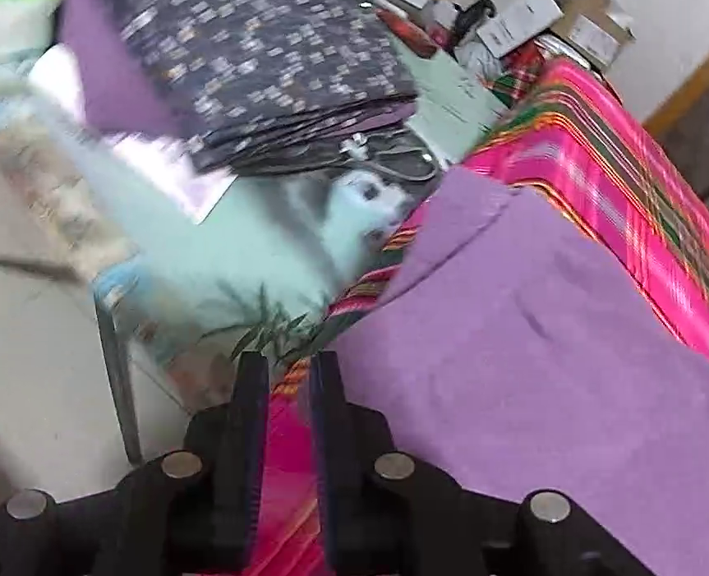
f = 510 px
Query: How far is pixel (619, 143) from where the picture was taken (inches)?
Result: That's 18.1 inches.
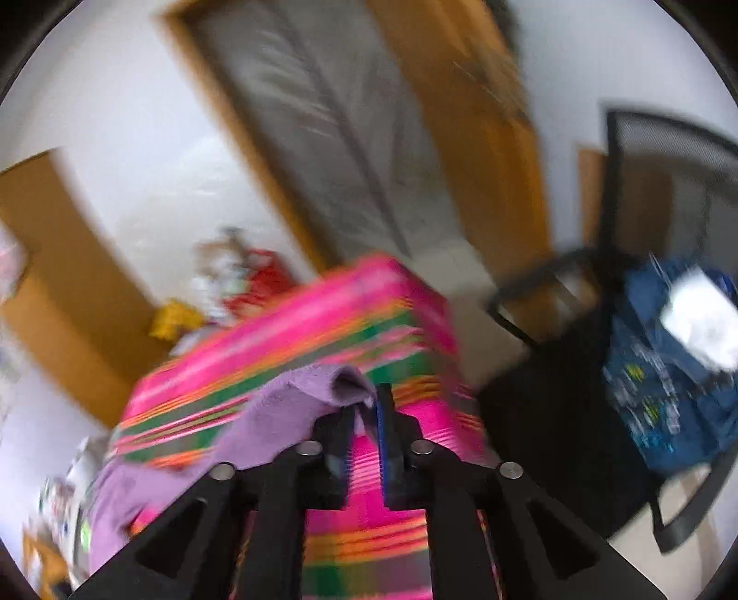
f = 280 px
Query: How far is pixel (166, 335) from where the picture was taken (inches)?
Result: That's 51.0 inches.
